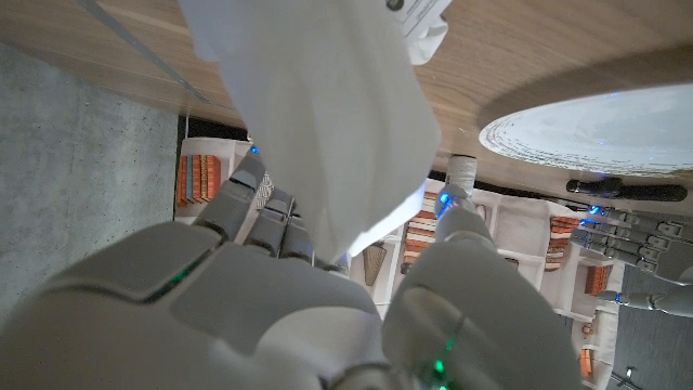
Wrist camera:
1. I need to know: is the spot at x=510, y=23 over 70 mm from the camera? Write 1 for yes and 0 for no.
1
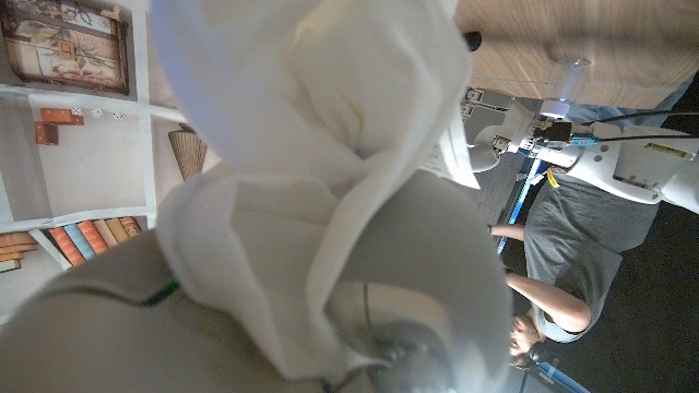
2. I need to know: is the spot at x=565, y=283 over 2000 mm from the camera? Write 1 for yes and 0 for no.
0
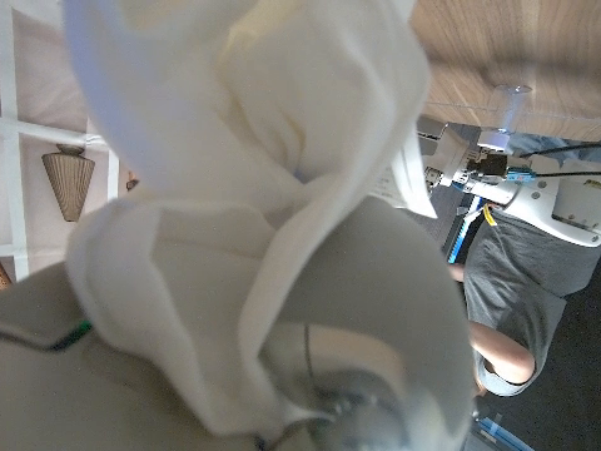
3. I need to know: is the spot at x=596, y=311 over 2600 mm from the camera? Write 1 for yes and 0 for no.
0
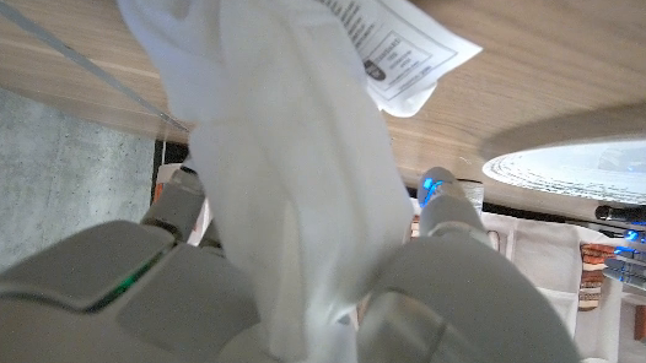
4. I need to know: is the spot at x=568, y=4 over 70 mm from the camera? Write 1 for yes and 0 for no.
1
